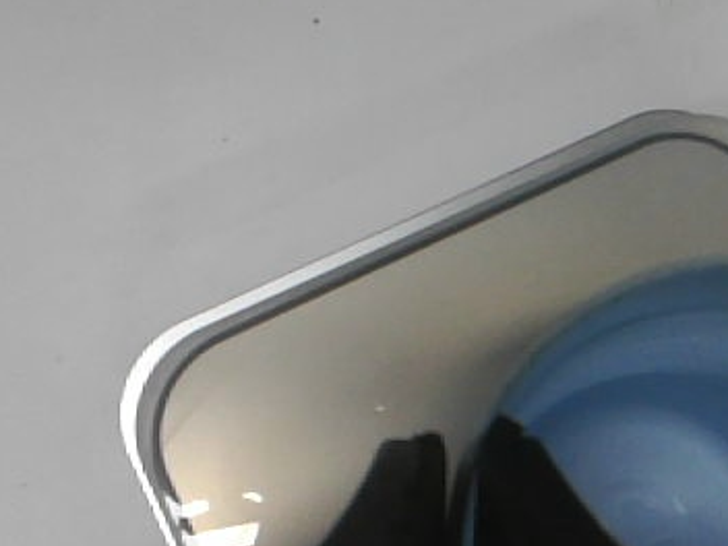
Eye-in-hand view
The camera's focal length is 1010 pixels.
Question: the surface at (383, 321) further than 10 centimeters from cam
(Y/N)
Answer: Y

Question: From the camera, how far is the surface at (251, 336)? Roughly is fine.
Answer: 19 centimeters from the camera.

Question: Compute the depth of the surface at (553, 201) in camera coordinates. Roughly is fine.
Answer: Estimated at 20 centimeters.

Question: Checking: how far is the surface at (679, 489) from the surface at (365, 435)? Roughly is fine.
Answer: approx 6 centimeters

Question: What is the depth value of the surface at (513, 412)? Roughly is fine.
Answer: Approximately 18 centimeters.

Question: How far back from the lens is the surface at (679, 489)? Roughly is fine.
Answer: Looks like 18 centimeters.

Question: Is the surface at (365, 435) out past 14 centimeters from the camera? (Y/N)
Answer: Y

Question: Give me the depth of the surface at (482, 420). Roughly is fine.
Answer: 19 centimeters.

